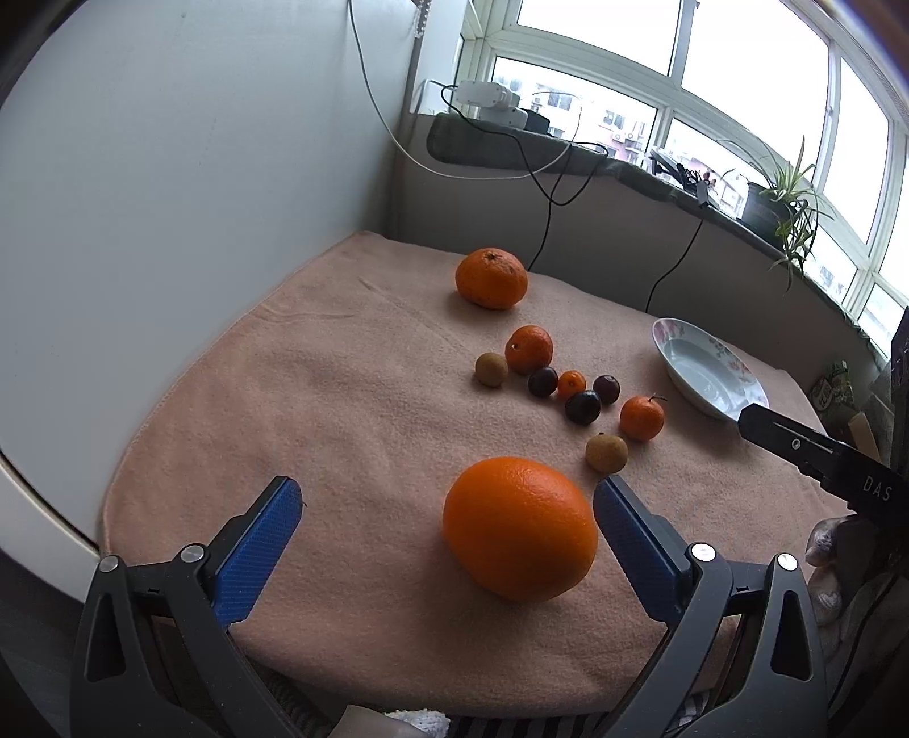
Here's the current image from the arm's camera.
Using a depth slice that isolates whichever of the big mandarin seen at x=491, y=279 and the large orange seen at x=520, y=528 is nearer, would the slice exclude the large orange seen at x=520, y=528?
no

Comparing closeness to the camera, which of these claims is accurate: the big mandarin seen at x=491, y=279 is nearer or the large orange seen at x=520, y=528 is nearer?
the large orange is nearer

